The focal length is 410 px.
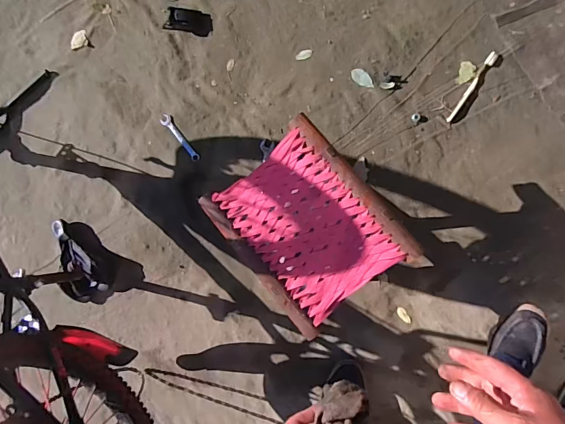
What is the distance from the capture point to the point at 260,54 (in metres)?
1.013

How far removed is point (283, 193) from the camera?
0.741 meters

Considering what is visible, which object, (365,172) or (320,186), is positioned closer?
(320,186)

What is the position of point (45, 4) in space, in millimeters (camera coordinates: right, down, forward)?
(-618, -540, 1066)

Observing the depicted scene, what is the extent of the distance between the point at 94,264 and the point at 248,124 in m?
0.534

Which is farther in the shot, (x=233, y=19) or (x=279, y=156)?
(x=233, y=19)

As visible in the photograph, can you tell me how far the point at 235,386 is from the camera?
1.059m

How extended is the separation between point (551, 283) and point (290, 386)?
65.7cm

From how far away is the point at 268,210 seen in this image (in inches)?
29.27

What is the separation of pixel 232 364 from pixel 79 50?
2.949 ft

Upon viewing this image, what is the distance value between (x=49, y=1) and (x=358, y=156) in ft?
2.930

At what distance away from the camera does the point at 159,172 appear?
3.437ft

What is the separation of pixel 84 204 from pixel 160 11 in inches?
20.99

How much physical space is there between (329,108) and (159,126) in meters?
0.431

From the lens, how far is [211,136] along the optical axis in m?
1.034

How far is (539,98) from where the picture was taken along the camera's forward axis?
3.039ft

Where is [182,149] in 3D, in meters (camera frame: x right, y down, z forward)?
(-0.255, -0.160, 1.042)

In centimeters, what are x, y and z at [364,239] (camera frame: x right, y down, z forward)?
(14.4, 4.8, 72.2)

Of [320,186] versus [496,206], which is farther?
[496,206]

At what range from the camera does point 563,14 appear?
91.2cm

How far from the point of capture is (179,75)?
103.6 cm
